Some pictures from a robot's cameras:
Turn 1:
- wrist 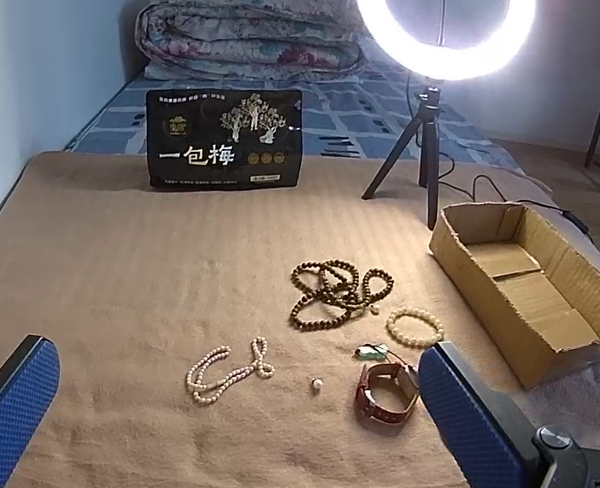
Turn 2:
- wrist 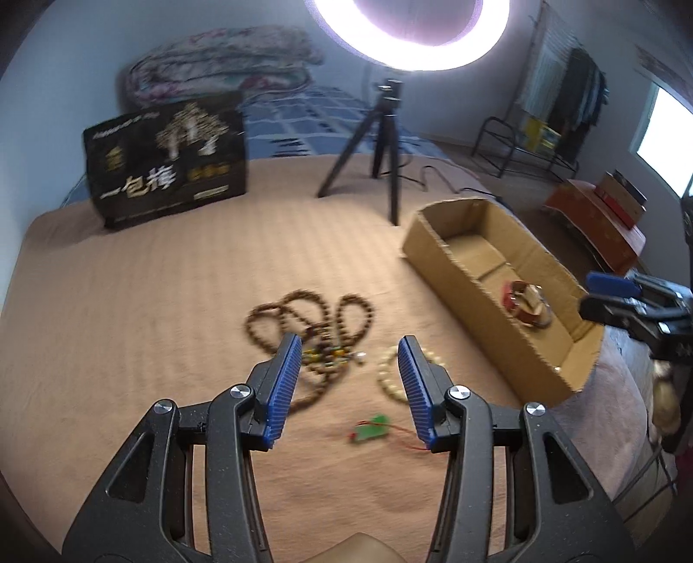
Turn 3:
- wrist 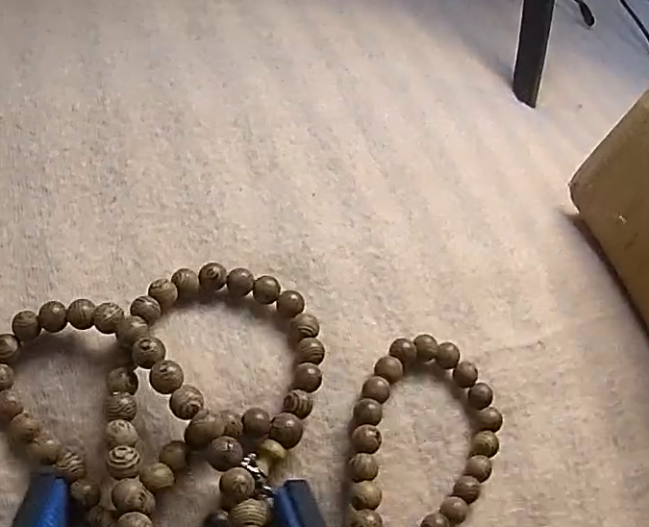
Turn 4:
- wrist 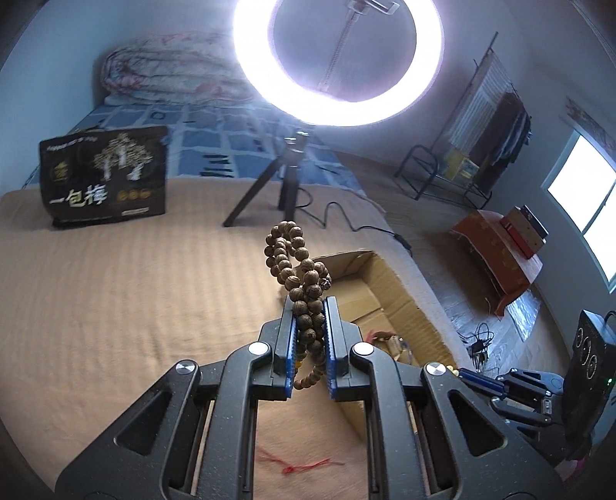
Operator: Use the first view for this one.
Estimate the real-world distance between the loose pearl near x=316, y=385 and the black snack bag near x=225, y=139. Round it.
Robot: Just about 0.40 m.
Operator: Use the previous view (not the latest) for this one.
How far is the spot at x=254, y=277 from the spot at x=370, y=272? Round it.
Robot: I'd say 0.03 m.
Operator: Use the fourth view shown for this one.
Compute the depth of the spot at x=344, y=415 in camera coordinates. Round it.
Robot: Maybe 0.24 m.
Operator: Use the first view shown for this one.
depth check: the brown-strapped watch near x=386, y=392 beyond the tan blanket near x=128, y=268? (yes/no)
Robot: no
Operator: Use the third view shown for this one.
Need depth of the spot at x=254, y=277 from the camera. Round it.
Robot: Looks like 0.14 m.
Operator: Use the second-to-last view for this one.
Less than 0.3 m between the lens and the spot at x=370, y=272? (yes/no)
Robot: yes
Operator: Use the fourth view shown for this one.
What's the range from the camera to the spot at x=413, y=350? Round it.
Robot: 0.33 m or so.
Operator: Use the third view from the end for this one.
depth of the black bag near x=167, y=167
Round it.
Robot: I'd say 0.27 m.
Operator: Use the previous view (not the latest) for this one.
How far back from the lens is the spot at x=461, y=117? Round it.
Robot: Maybe 0.22 m.
